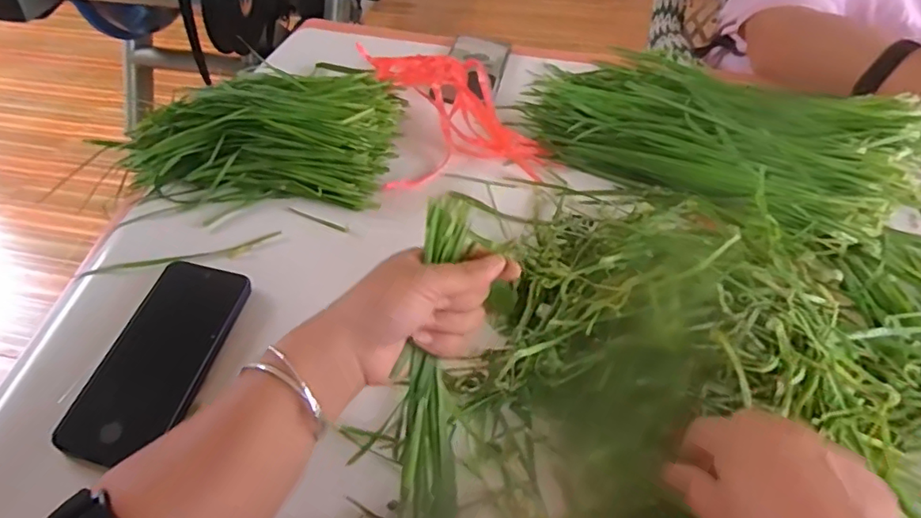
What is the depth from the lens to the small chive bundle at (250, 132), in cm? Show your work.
Edge pixels: (92, 140), (395, 140)
True span across the line of sight ≈ 31.8 cm
Span in the image = 395 − 92 = 303 px
Focal length ≈ 580 px
Depth = focal length × true span ÷ span in the image = 580 × 31.8 ÷ 303 = 60.9 cm
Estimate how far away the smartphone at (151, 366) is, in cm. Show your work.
Edge pixels: (224, 270), (91, 464)
True span across the line of sight ≈ 17.7 cm
Span in the image = √((224 − 91)² + (464 − 270)²) = 235 px
Depth = focal length × true span ÷ span in the image = 580 × 17.7 ÷ 235 = 43.7 cm
